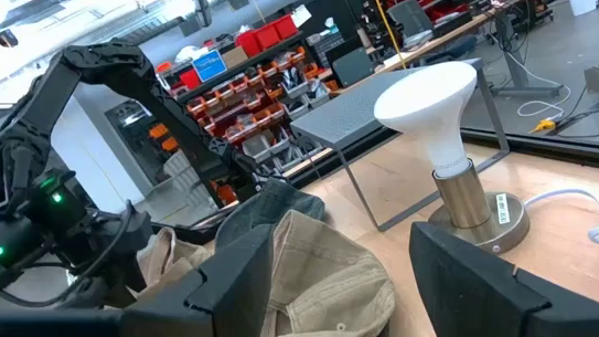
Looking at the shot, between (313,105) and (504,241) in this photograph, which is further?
(313,105)

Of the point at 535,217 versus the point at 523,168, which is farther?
the point at 523,168

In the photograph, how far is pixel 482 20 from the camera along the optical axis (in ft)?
8.067

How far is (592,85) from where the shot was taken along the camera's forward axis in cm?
221.1

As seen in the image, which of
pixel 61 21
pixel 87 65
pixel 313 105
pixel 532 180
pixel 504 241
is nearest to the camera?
pixel 504 241

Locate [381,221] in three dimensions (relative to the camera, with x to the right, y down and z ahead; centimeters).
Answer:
(11.2, 7.3, 48.2)

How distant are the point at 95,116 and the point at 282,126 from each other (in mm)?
3004

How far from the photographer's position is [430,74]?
0.327m

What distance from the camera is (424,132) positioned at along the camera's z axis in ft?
1.014

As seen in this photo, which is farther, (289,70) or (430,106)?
(289,70)

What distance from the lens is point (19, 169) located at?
0.406 meters

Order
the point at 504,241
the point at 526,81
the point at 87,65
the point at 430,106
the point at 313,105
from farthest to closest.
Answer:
1. the point at 526,81
2. the point at 313,105
3. the point at 87,65
4. the point at 504,241
5. the point at 430,106

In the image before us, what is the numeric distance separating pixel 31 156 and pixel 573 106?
2.906 meters

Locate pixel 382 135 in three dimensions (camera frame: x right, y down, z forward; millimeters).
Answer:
(188, -75, 805)

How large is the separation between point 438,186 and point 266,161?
7.253 feet

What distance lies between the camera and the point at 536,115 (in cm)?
247.9

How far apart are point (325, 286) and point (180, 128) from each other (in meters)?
0.452

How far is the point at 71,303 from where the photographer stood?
39.5 centimetres

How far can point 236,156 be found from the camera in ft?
2.381

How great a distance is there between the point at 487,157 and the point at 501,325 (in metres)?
0.492

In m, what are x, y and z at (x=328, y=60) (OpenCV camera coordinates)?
(0.201, -0.752, 2.479)

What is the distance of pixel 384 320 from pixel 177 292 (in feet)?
0.837

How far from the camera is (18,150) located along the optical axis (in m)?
0.410
